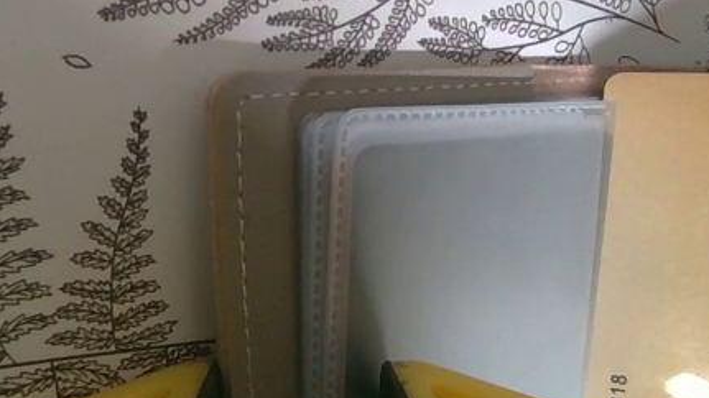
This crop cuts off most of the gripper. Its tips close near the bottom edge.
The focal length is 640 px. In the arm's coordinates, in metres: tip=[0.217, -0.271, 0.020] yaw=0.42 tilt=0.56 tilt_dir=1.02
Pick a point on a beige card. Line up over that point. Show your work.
Beige card: at (701, 352)
Going straight down, the gripper lands at: (304, 390)
Offset right in the image ≈ 0.070 m
Offset up in the image ≈ -0.004 m
Image right, in the arm's axes = (cos(yaw), sin(yaw)) = (cos(0.42), sin(0.42)) = (0.913, 0.408)
Image up, in the arm's axes = (-sin(yaw), cos(yaw)) = (-0.408, 0.913)
Move = offset right × image right + offset up × image up = 0.070 × (0.913, 0.408) + (-0.004) × (-0.408, 0.913) = (0.066, 0.025) m
New position = tip + move = (0.217, -0.271) + (0.066, 0.025) = (0.283, -0.246) m
Length of the move = √(0.066² + 0.025²) = 0.071 m
Lined up before the move (within 0.02 m)? 0.071 ≥ 0.02, so no
